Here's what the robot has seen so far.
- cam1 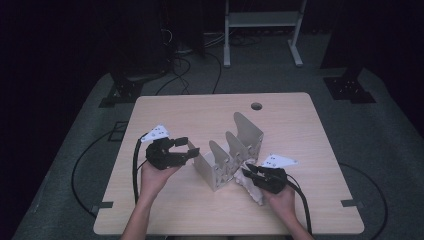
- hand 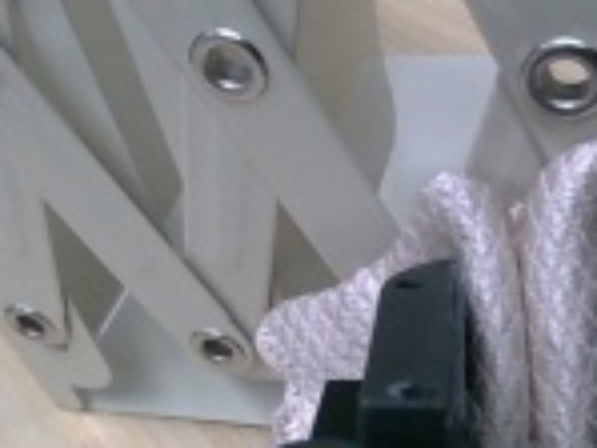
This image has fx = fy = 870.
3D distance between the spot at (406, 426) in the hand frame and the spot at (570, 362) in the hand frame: 2cm
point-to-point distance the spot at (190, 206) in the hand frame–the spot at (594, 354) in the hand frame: 7cm
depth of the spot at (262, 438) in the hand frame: 18cm
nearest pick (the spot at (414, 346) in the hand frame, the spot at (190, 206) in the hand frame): the spot at (414, 346) in the hand frame
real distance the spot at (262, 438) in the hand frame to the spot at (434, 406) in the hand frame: 12cm
